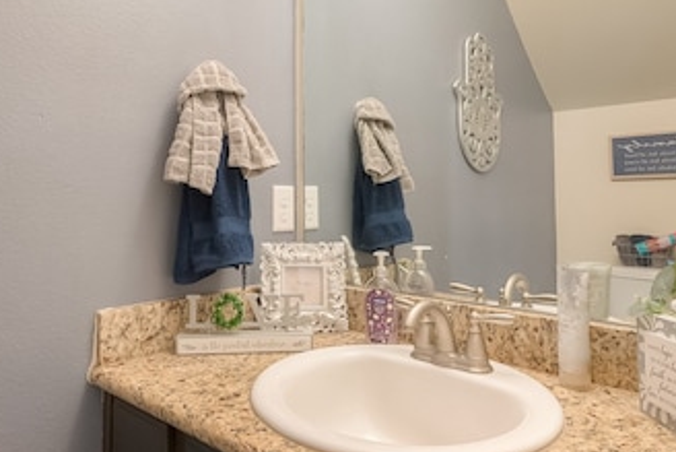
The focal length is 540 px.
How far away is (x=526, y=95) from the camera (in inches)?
42.2

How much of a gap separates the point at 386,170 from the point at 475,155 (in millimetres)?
219

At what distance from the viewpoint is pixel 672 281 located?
2.72ft

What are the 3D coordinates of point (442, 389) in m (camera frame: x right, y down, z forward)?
(0.17, 0.27, 0.96)

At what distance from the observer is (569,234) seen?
102 cm

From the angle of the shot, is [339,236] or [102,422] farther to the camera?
[339,236]

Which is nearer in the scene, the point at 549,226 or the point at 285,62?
the point at 549,226

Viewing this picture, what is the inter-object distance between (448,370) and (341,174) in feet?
1.89

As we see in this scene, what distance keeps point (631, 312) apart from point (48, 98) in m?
1.07

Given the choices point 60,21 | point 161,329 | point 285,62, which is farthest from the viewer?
point 285,62

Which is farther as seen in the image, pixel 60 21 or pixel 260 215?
pixel 260 215

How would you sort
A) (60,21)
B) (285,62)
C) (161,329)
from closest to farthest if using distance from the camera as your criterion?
(60,21) → (161,329) → (285,62)

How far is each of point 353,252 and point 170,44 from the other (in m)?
0.66

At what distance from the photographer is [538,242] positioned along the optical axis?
1060mm

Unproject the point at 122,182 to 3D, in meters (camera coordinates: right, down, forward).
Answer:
(-0.43, -0.09, 1.05)

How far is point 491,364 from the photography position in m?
0.96

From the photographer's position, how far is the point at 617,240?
97 cm

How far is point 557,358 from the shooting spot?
989 millimetres

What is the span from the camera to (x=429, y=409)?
973 millimetres

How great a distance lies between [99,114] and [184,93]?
0.17 meters

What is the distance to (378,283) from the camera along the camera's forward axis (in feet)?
4.20

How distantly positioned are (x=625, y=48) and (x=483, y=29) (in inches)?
10.9

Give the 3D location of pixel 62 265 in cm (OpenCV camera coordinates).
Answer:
(-51, 7, 98)
